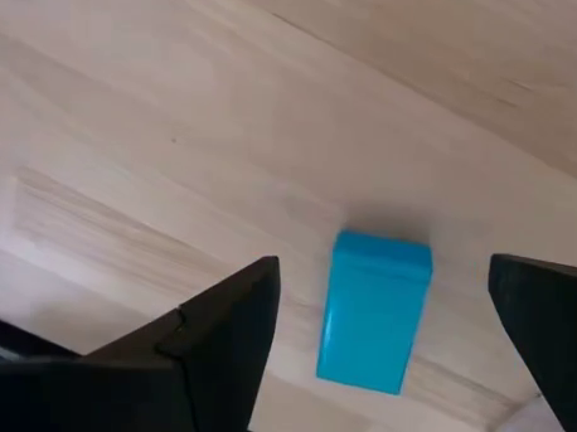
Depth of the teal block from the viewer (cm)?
14.7 cm
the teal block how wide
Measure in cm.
3.4 cm
